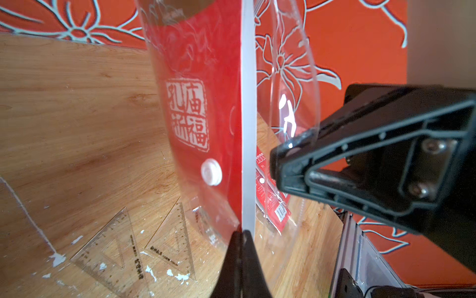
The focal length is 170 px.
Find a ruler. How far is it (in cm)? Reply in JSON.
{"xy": [108, 258], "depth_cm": 20.7}
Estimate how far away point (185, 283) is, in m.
0.235
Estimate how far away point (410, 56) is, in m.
0.106
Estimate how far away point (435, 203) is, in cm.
7.9
